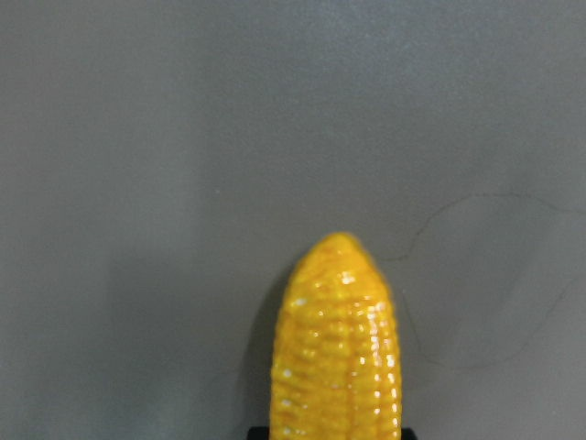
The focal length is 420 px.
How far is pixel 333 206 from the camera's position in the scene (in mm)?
147

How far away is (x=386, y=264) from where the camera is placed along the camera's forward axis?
0.151 metres

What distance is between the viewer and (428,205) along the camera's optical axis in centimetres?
14.8

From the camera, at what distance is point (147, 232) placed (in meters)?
0.144

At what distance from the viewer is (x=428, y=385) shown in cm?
16.1

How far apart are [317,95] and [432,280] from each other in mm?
77

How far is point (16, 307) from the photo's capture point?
0.479 ft

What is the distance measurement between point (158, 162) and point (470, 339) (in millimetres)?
130

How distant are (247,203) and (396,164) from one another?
5.3 centimetres

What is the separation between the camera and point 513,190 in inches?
5.89

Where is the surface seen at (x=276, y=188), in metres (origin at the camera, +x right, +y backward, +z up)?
(-0.006, -0.144, 0.010)

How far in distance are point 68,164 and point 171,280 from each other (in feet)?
0.168

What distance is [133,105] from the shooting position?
0.137m

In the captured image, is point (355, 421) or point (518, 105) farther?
point (518, 105)

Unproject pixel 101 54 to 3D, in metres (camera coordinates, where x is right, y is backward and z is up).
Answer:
(-0.061, -0.133, 0.052)

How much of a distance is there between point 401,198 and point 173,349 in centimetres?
9.8

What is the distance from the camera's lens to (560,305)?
0.521ft

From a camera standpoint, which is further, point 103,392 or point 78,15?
point 103,392

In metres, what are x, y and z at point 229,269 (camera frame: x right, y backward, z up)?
(-0.022, -0.148, -0.018)

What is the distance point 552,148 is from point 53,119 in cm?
16.9

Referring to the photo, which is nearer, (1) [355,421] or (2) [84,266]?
(1) [355,421]
